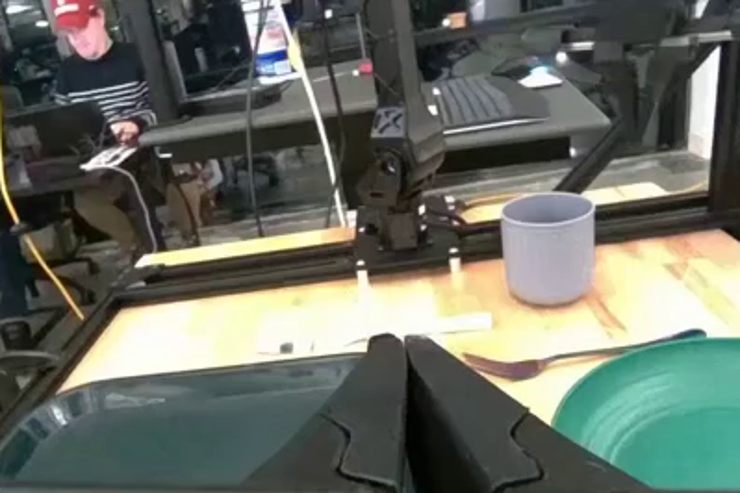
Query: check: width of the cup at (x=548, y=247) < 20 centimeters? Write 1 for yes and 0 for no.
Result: 1
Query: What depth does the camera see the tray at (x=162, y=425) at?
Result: 51 centimeters
